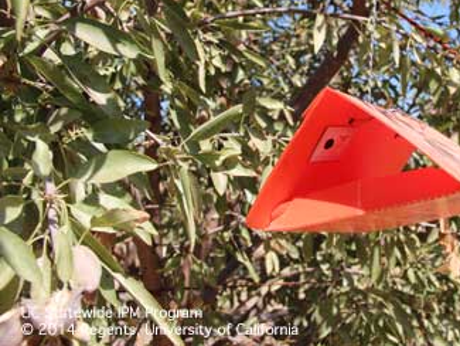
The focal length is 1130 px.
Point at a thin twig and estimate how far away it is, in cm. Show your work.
Position in the image: (279, 12)
Edges: (203, 20), (367, 17)
Apparent size = √((367 − 203)² + (20 − 17)²) = 164 px
True size ≈ 20.0 cm
Depth = focal length × true size ÷ apparent size = 1130 × 20.0 ÷ 164 = 137.8 cm
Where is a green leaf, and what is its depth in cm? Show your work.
Position in the image: (115, 166)
Edges: (78, 173), (154, 160)
Apparent size = √((154 − 78)² + (173 − 160)²) = 77 px
True size ≈ 6.0 cm
Depth = focal length × true size ÷ apparent size = 1130 × 6.0 ÷ 77 = 88.1 cm
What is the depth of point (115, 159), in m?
0.880
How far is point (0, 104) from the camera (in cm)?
99.2
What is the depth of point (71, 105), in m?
0.958
